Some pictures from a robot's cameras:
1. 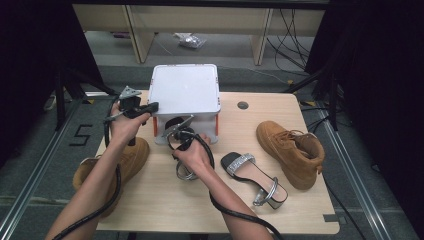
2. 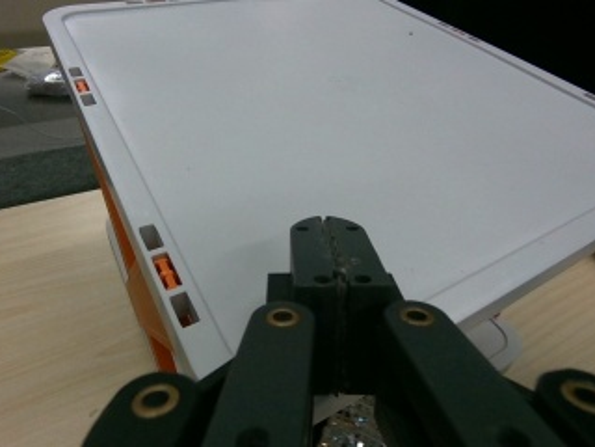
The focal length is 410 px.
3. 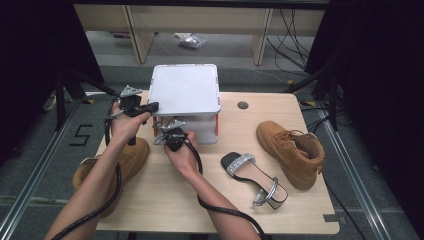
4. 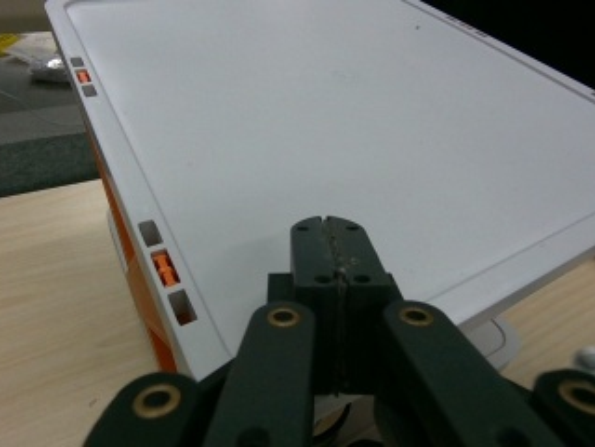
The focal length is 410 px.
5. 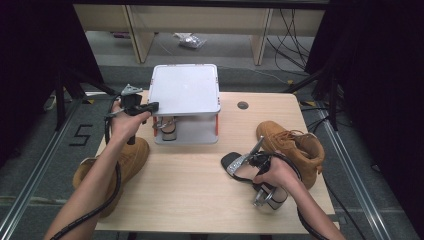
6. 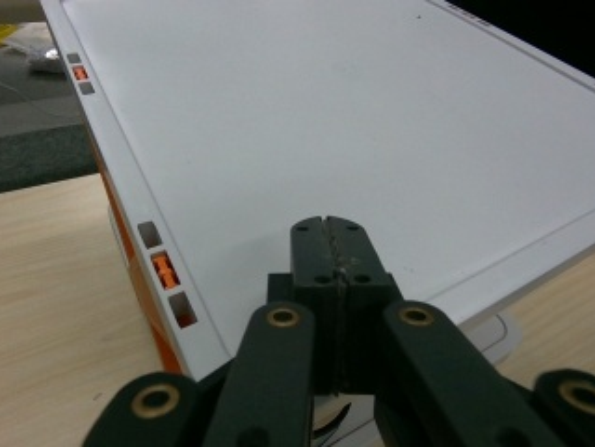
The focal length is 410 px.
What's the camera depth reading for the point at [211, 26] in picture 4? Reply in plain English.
Roughly 9 inches from the viewpoint.
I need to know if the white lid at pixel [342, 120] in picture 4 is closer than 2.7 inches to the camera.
nope
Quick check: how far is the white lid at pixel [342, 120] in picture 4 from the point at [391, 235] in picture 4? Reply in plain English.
Roughly 3 inches in a straight line.
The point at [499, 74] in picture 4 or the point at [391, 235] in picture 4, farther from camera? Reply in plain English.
It would be the point at [499, 74] in picture 4.
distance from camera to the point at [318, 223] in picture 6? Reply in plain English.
Close to 4 inches.
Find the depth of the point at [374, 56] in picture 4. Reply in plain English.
About 9 inches.
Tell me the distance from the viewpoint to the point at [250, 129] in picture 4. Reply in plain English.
Around 6 inches.
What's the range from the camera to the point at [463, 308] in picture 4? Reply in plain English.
4 inches from the camera.
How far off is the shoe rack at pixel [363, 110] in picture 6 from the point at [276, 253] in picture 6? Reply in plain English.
My estimate is 4 inches.
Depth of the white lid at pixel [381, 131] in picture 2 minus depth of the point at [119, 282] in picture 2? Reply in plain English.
About -5 inches.
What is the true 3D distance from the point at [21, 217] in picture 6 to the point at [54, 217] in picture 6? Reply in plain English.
approx 1 inch
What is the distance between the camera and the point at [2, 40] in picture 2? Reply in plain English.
Maybe 47 inches.
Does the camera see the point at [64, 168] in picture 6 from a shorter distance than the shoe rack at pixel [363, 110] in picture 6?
nope
